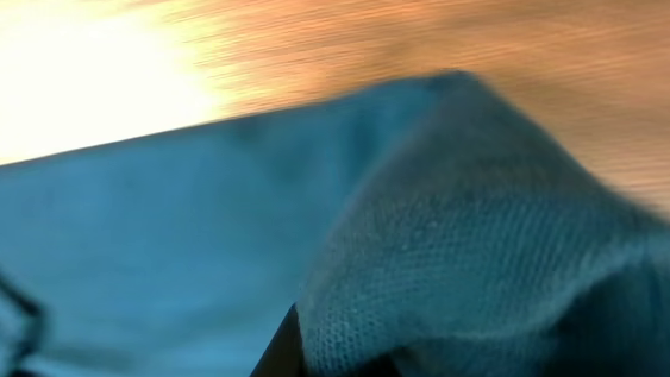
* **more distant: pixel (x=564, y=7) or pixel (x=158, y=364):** pixel (x=158, y=364)
